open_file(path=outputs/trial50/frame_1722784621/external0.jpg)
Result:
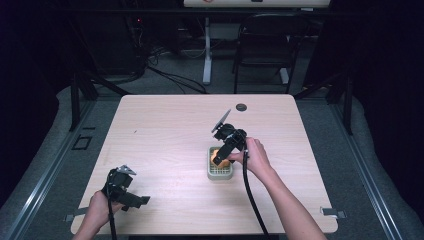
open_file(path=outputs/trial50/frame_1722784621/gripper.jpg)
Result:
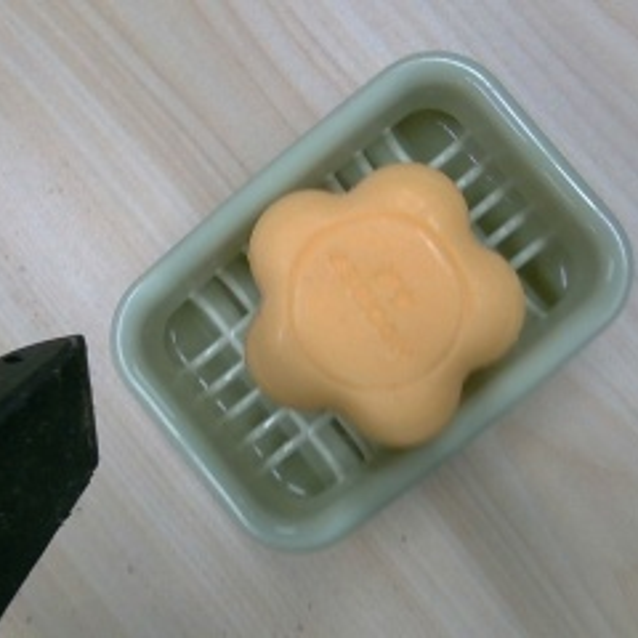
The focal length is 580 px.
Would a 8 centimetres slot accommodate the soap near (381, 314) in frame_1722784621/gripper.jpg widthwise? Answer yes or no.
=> yes
